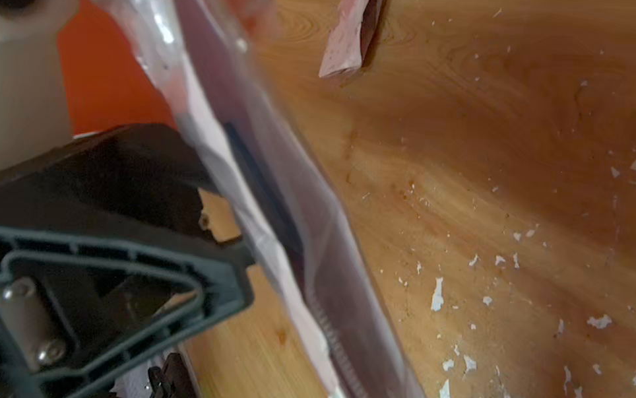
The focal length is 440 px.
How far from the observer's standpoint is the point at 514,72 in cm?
26.8

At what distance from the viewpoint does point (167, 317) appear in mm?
148

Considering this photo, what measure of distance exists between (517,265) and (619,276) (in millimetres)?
55

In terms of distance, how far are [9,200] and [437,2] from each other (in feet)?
1.029

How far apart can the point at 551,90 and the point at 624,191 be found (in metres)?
0.077

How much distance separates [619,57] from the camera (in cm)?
21.3

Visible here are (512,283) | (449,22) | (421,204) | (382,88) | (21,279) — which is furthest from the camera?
(382,88)

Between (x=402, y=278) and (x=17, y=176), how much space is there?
0.217 m

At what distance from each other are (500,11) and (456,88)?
59 mm

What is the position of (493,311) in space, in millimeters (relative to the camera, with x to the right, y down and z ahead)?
(101, 60, 240)

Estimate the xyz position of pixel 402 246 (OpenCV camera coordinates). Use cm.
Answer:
(6.3, 3.1, 31.2)

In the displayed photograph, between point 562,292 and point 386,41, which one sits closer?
point 562,292

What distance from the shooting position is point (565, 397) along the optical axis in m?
0.196

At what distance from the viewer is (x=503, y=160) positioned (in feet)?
0.850

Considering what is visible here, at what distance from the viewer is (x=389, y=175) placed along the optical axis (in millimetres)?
345

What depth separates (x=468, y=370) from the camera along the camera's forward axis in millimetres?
244

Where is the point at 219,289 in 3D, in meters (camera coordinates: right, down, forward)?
(-0.027, 0.025, 0.140)

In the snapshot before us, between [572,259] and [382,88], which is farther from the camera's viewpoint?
[382,88]

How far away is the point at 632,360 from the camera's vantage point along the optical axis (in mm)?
176

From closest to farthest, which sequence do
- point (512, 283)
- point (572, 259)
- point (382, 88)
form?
point (572, 259) → point (512, 283) → point (382, 88)

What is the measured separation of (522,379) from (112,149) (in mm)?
210

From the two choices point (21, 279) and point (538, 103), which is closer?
point (21, 279)

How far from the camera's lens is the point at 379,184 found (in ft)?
1.152
